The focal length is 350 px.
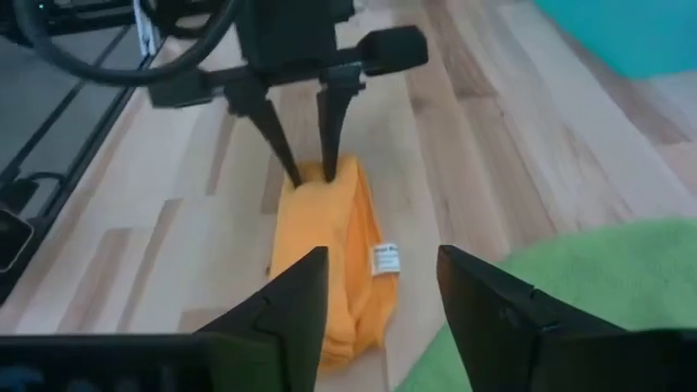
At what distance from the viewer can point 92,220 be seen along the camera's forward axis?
0.960 ft

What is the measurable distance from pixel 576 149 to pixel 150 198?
1.164ft

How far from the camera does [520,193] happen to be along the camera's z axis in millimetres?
260

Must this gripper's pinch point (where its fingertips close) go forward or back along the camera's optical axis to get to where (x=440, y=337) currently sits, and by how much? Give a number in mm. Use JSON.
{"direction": "forward", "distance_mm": 94}

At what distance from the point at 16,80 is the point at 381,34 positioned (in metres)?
0.521

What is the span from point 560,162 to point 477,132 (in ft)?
0.226

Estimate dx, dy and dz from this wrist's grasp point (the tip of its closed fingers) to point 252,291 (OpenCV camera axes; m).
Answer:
(-0.075, 0.044, 0.126)

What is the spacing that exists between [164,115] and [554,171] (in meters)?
0.377

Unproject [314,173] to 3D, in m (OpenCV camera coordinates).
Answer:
(-0.027, -0.019, 0.278)

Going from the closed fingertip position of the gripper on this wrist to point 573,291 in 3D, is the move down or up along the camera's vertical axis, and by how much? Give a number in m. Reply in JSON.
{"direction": "down", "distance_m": 0.038}

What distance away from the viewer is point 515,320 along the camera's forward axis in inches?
2.61

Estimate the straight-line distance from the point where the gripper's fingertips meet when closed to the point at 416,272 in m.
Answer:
0.129

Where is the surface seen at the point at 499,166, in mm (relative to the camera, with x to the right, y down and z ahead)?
(119, -25, 279)

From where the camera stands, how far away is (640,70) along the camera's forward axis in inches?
12.74

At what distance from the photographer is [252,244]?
0.259 meters

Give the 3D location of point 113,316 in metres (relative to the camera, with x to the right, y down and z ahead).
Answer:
(-0.158, 0.080, 0.235)

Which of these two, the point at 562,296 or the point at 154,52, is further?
the point at 154,52

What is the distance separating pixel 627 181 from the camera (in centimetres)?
25.6

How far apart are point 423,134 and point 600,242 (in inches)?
6.10

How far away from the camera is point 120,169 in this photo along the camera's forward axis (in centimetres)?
33.0

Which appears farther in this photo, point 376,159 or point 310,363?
point 376,159

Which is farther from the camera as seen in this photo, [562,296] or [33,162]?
[33,162]

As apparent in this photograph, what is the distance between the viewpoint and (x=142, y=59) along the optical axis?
0.459 meters

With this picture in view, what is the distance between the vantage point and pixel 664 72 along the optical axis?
1.059 ft

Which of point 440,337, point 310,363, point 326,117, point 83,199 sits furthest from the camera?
point 83,199

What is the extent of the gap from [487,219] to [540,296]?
0.613ft

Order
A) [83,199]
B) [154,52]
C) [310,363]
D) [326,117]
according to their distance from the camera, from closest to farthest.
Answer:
[310,363] → [326,117] → [83,199] → [154,52]
